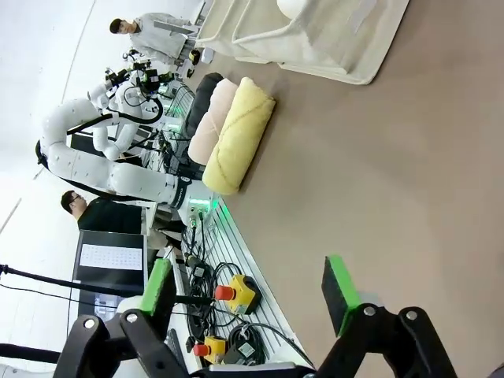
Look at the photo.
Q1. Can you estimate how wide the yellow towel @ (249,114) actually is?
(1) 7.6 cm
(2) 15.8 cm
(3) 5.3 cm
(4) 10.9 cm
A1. (1) 7.6 cm

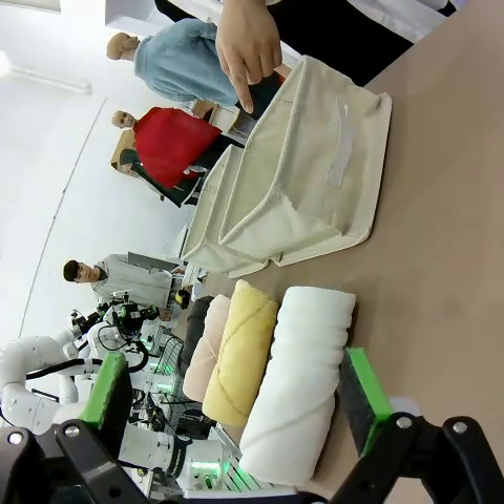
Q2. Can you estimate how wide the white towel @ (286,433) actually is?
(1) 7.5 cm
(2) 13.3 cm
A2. (1) 7.5 cm

